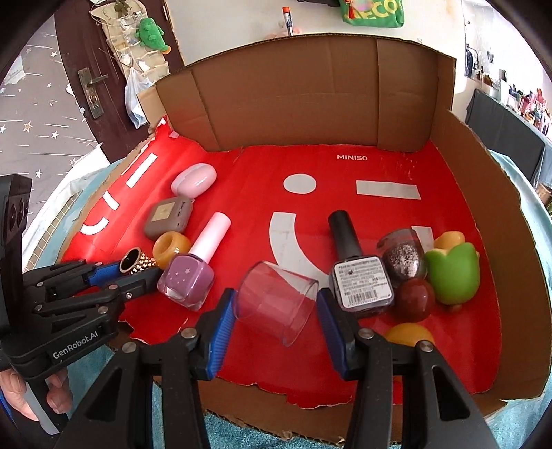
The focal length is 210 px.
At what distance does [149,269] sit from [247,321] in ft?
0.290

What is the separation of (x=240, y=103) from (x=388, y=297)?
0.250 meters

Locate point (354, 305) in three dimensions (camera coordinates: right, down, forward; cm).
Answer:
(4.1, 3.5, 10.3)

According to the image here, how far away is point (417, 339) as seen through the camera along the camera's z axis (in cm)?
7.4

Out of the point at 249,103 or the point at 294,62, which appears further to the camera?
the point at 249,103

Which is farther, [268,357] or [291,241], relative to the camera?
[291,241]

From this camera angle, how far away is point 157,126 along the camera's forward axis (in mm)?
220

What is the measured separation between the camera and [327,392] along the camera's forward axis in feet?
0.302

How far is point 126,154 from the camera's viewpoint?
2.386ft

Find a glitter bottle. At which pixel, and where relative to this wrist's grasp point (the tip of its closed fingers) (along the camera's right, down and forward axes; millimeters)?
[403,256], offset (74, -27, -20)

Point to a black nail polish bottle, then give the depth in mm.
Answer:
[355, 269], 116 mm

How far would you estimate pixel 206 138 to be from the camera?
0.869 ft

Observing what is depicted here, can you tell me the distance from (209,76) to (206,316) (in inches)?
10.06

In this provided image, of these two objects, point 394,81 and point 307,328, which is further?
point 394,81

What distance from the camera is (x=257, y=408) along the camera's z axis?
0.241 feet

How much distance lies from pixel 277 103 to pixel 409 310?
0.237 m

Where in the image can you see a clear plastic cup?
(274, 304)

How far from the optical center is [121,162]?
0.190 m

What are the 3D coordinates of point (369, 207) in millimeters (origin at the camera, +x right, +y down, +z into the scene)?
(82, -29, 172)

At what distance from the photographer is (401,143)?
7.89 inches
